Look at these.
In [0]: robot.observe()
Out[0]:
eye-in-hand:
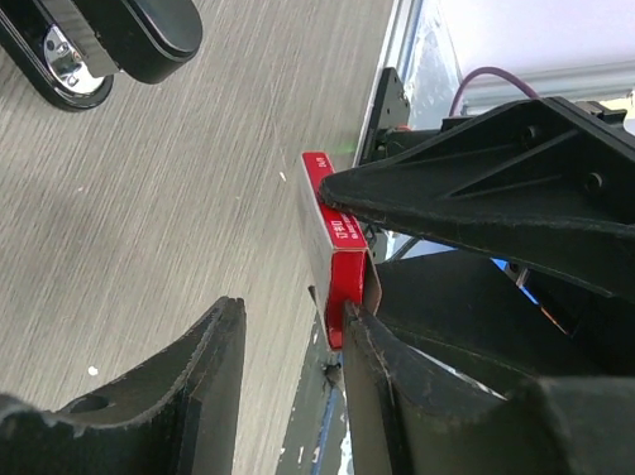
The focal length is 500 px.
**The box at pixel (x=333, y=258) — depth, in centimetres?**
13.5

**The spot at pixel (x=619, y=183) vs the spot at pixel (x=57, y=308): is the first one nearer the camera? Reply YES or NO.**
YES

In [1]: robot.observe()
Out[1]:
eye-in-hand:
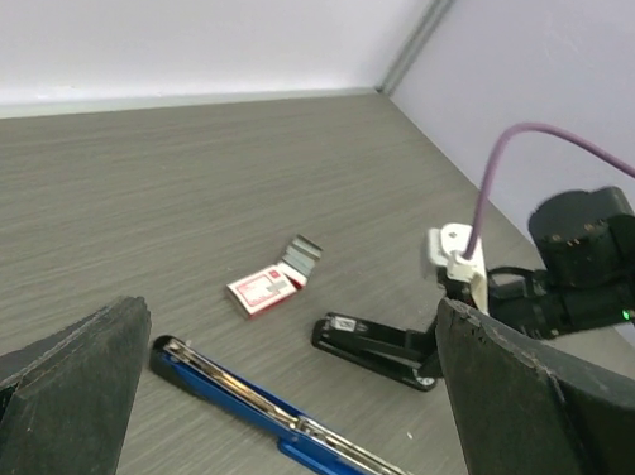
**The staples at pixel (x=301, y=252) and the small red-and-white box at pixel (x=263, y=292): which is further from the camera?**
staples

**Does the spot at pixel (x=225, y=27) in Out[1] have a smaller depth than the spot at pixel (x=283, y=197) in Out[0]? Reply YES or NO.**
NO

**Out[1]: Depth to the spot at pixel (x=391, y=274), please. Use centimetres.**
65.4

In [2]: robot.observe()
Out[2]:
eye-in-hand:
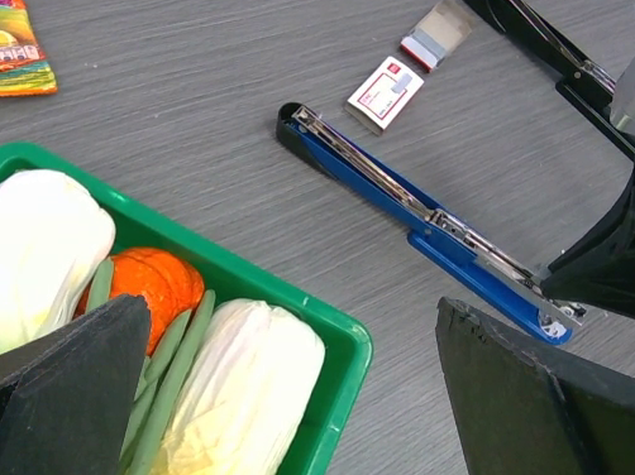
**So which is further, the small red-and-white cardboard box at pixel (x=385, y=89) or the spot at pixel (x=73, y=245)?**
small red-and-white cardboard box at pixel (x=385, y=89)

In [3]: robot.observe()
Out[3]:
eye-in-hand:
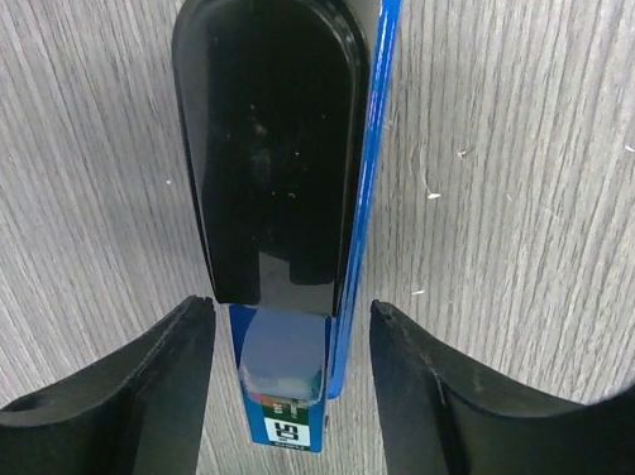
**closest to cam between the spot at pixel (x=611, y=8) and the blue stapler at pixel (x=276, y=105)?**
blue stapler at pixel (x=276, y=105)

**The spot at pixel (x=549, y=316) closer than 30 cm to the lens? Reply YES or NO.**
YES

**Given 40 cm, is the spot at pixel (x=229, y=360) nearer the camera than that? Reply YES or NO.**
YES

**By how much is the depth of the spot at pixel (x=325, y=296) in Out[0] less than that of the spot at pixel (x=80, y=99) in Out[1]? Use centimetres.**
46.5

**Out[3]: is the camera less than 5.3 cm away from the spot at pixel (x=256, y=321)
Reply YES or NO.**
NO

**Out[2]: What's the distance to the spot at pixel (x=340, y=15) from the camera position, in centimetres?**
45.3

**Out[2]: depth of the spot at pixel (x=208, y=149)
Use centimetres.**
37.3

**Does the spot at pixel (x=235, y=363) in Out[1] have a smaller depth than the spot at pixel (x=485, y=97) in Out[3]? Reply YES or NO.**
NO

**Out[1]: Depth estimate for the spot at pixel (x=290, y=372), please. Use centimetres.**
48.3

